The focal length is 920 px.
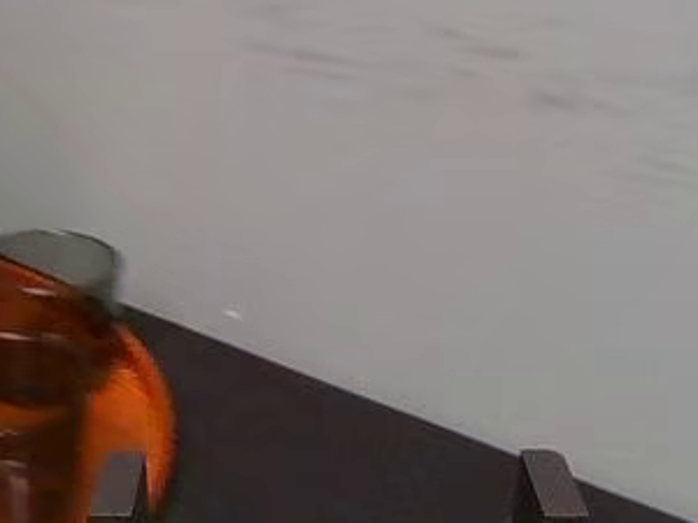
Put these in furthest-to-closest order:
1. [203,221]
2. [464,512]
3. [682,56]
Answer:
1. [203,221]
2. [464,512]
3. [682,56]

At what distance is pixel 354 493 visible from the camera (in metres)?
0.397

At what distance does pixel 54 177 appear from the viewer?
53.5 centimetres

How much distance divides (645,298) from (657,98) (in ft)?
0.283

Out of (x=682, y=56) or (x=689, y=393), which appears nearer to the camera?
(x=682, y=56)

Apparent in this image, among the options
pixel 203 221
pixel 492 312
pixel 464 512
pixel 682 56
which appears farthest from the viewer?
pixel 203 221

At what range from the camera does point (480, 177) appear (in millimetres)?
420

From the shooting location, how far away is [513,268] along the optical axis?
1.395ft

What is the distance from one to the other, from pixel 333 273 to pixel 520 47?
5.79 inches

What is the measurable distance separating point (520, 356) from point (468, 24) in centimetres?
15.5

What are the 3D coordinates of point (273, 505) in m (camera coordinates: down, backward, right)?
(0.100, -0.380, -0.031)

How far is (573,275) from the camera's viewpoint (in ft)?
1.359

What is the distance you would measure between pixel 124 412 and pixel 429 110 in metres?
0.196

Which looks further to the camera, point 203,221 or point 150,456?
point 203,221

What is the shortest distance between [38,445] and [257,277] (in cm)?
19.5

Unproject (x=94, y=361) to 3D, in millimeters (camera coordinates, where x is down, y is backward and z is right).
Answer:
(45, -414, -116)

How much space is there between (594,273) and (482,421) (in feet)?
0.312

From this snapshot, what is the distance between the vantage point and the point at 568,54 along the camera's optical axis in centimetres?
38.7

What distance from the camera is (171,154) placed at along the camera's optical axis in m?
0.492

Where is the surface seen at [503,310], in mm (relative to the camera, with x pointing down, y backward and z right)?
(22, -433, 71)

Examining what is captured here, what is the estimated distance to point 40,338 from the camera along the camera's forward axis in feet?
1.301

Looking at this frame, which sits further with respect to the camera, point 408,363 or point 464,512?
point 408,363

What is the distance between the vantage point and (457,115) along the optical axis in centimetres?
41.6
